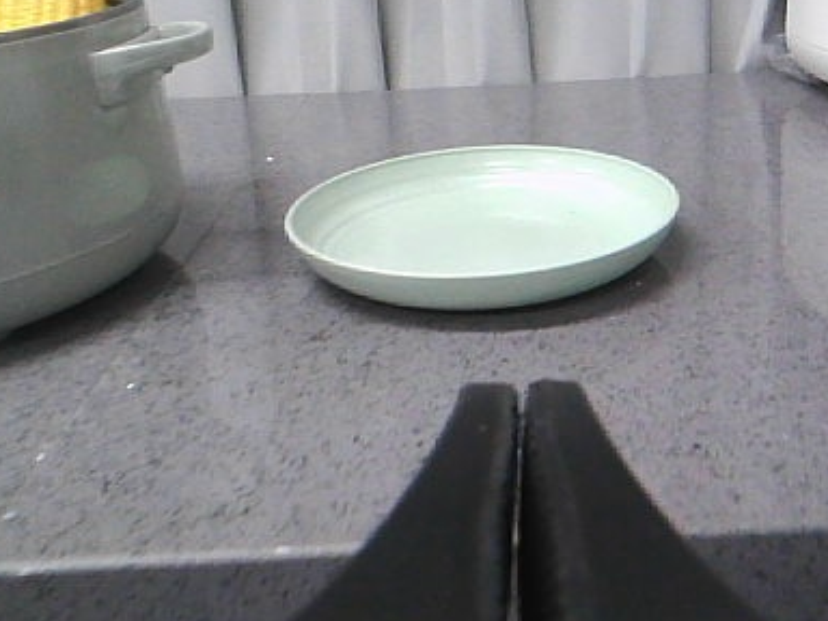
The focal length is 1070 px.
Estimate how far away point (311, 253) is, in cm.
48.1
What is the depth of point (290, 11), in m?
0.918
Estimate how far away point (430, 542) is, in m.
0.084
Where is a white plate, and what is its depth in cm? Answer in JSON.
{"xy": [477, 227], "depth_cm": 56.5}
